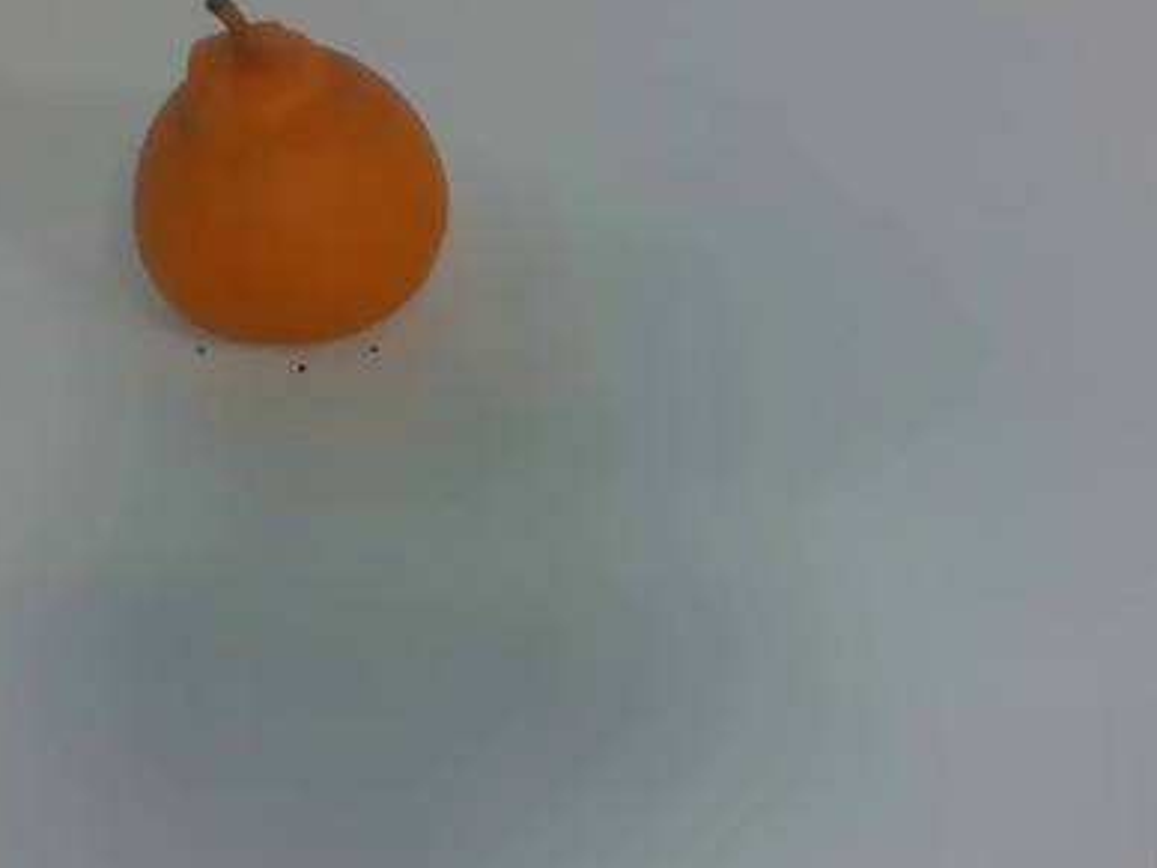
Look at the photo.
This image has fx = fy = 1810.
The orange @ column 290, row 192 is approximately 3 in in width.
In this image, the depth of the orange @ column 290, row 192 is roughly 18 in.
